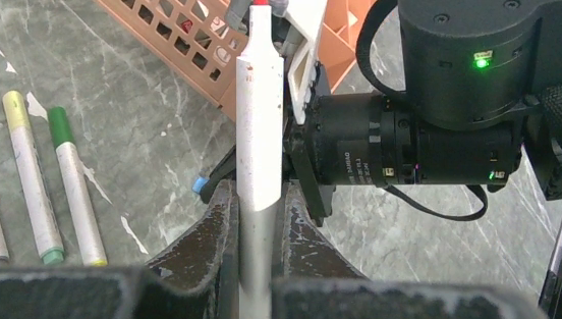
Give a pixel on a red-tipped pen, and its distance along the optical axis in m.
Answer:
(259,118), 0.114 m

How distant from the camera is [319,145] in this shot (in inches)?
9.90

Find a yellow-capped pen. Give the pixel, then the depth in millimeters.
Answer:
(31, 184), 270 millimeters

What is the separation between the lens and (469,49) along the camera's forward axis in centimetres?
16.9

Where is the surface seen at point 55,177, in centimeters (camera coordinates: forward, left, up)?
(29.1, 14.9, -1.2)

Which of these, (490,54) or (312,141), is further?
(312,141)

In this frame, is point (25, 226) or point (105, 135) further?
point (105, 135)

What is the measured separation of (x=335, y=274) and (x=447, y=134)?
172 millimetres

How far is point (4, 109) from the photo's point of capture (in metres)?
0.295

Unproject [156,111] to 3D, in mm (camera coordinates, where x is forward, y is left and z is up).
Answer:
(360, 102, 39)

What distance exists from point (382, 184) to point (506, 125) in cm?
7.4

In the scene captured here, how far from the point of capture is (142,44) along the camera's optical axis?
1.282 ft

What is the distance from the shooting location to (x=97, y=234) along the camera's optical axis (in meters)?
0.277

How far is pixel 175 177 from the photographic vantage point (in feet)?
1.106

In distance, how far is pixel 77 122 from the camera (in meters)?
0.319

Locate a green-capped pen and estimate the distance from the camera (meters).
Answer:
[78,200], 0.281 meters

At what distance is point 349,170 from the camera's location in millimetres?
253

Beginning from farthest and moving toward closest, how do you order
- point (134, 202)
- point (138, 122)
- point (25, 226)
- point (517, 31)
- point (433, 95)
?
1. point (138, 122)
2. point (134, 202)
3. point (25, 226)
4. point (433, 95)
5. point (517, 31)

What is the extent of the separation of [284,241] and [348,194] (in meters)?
0.336

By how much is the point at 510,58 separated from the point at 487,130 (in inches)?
2.12
